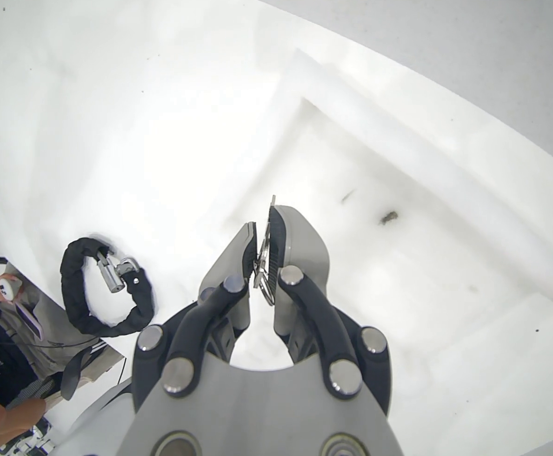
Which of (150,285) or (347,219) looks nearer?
(347,219)

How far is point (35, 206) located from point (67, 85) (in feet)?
0.75

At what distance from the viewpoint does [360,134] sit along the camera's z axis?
0.553ft

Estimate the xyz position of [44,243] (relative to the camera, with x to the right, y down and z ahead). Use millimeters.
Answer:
(-421, 29, 365)

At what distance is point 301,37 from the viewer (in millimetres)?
157

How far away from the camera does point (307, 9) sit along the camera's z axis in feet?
0.50

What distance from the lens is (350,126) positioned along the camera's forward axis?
6.61 inches

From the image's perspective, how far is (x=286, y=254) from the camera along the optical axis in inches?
3.86

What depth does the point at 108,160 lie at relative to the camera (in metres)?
0.25

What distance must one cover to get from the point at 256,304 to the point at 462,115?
267 mm

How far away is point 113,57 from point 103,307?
398 mm

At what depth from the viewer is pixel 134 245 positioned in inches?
11.65

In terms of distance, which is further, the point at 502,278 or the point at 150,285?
the point at 150,285

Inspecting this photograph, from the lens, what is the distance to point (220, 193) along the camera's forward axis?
229 millimetres

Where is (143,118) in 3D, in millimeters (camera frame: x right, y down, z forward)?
(-141, -114, 220)

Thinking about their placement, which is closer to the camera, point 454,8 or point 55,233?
point 454,8

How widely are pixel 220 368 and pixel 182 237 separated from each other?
0.760ft

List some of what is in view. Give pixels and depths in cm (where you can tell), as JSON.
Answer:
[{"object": "white tray", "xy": [399, 209], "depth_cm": 17.7}, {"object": "thin metal key", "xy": [264, 260]}]
